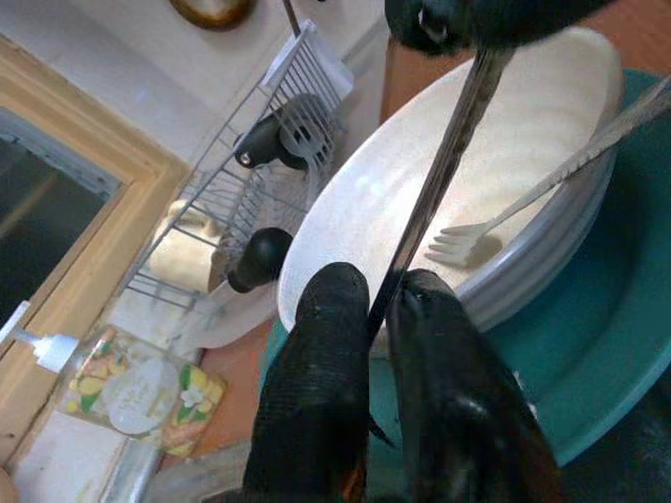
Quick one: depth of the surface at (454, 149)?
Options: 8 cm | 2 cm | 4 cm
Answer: 8 cm
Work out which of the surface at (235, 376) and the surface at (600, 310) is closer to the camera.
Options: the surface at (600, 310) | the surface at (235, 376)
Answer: the surface at (600, 310)
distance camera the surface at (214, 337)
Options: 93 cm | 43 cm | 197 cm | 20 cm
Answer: 43 cm
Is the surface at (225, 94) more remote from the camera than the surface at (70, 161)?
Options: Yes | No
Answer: Yes
